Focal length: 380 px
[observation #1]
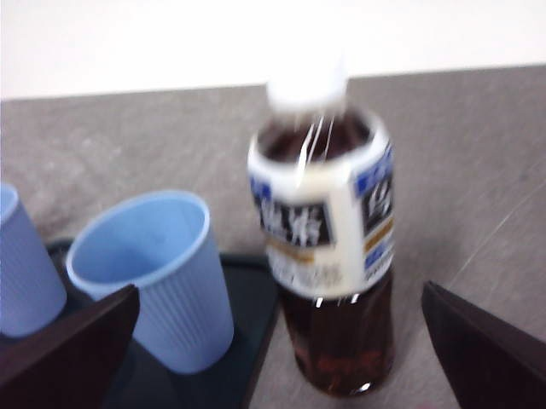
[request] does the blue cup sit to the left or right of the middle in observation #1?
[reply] left
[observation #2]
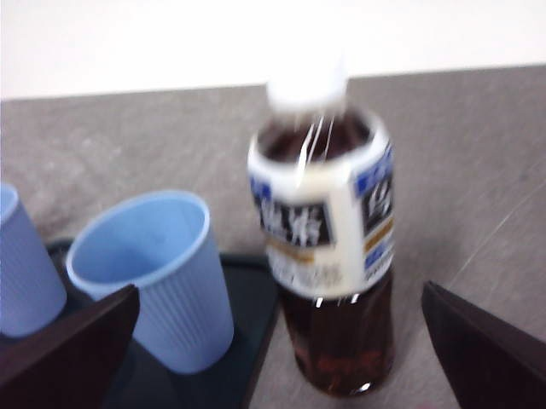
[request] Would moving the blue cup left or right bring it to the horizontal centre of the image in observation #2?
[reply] right
